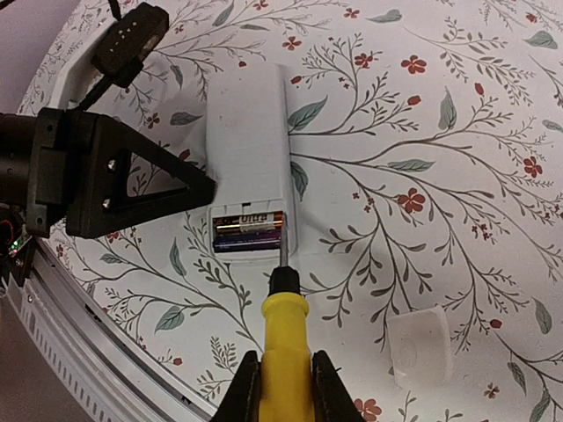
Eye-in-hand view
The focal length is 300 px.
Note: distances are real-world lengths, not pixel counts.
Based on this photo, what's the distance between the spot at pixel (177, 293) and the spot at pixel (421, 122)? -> 0.202 m
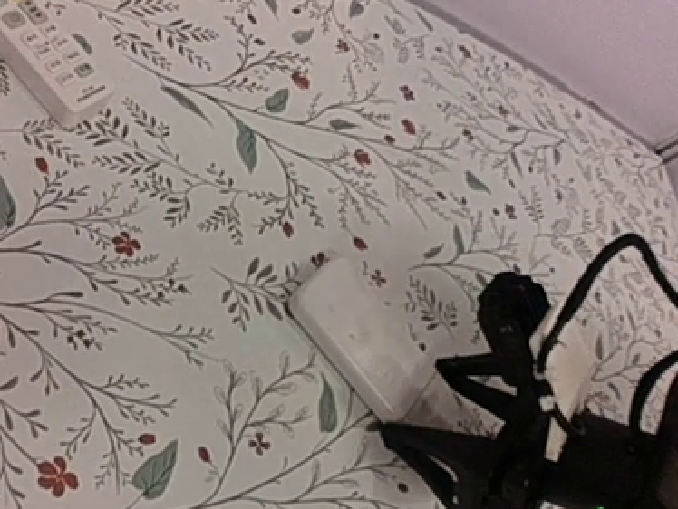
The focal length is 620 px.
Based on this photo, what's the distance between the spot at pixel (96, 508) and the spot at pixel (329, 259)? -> 0.210 m
